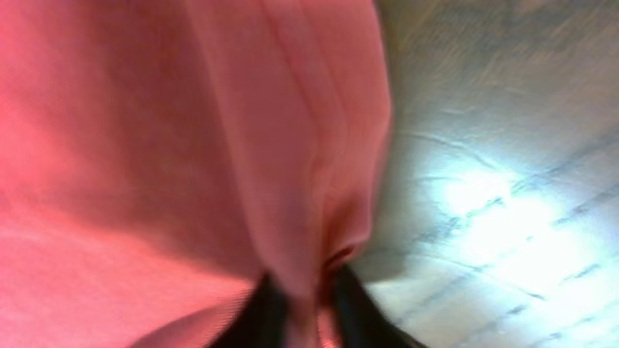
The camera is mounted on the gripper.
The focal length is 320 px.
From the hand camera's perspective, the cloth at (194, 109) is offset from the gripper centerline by 5.3 cm up.
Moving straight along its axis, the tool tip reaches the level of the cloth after 0.6 cm.
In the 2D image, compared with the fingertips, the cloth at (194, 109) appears higher.
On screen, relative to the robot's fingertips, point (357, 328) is lower.
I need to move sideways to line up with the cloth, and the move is 2.8 cm left.
